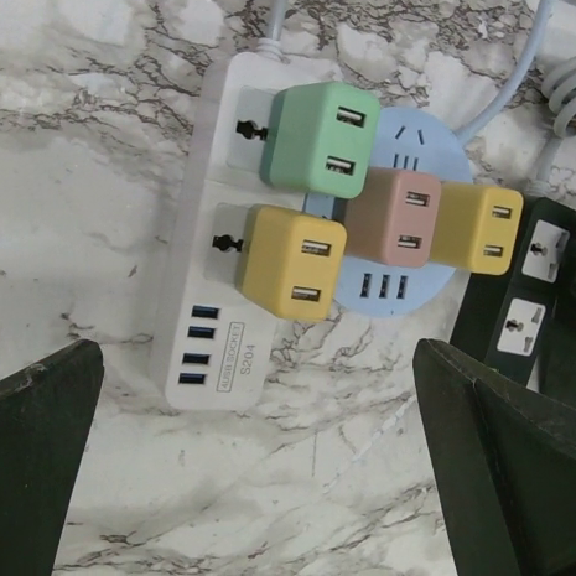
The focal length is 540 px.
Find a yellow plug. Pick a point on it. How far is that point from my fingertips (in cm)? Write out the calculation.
Where the fingertips would meet: at (260, 353), depth ≈ 14.9 cm
Yellow plug: at (294, 242), depth ≈ 19.7 cm
Ahead = object depth - fingertip depth = 19.7 - 14.9 = 4.8 cm
Right of the fingertips ≈ 1.0 cm
Down from the fingertips ≈ -3.5 cm
Distance = √(ahead² + right² + down²) = √(4.8² + 1.0² + (-3.5)²) = 6.0 cm
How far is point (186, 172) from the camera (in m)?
0.246
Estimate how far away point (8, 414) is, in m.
0.095
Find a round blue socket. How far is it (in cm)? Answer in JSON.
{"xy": [380, 290], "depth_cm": 28.5}
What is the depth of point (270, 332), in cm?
25.4
